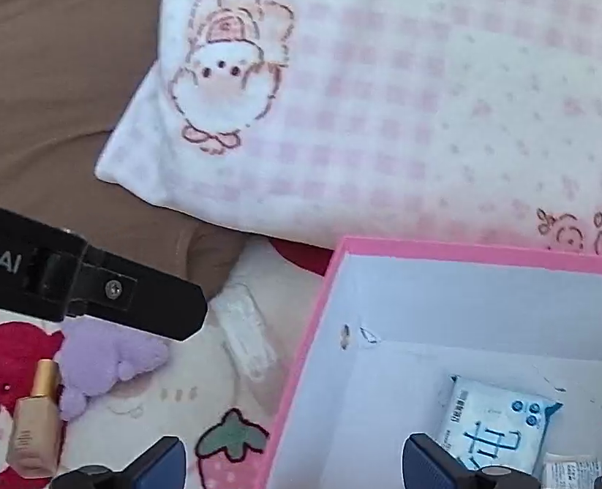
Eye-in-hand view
How far away from the viewer does the pink checked pillow located at column 480, row 58 sit in centimetres?
Answer: 40.4 centimetres.
Tell me if the blue wet-wipe pack located at column 495, row 417 is beyond 17 centimetres from the camera.
Answer: Yes.
Who's farther from the camera here, point column 59, row 186 or the pink box located at column 299, row 396?
Answer: Point column 59, row 186.
Distance between the blue wet-wipe pack located at column 495, row 417 and the brown pillow located at column 18, row 95 please
Give it in centimetres.
Answer: 57.4 centimetres.
Between the pink checked pillow located at column 480, row 58 and the purple plush located at column 109, row 359, what's the distance in centimetres?
Answer: 39.3 centimetres.
Which is closer to the camera if you compare the brown pillow located at column 18, row 95 and the purple plush located at column 109, row 359?
Answer: The purple plush.
When you look at this picture and think about how far things are from the camera, which would you say is nearer, point column 238, row 8 or point column 277, row 453?
Answer: Point column 277, row 453.
I'm wondering how far the foundation bottle located at column 34, row 420 is from the pink box located at column 299, row 396. Give it in centimetres.
Answer: 25.3 centimetres.
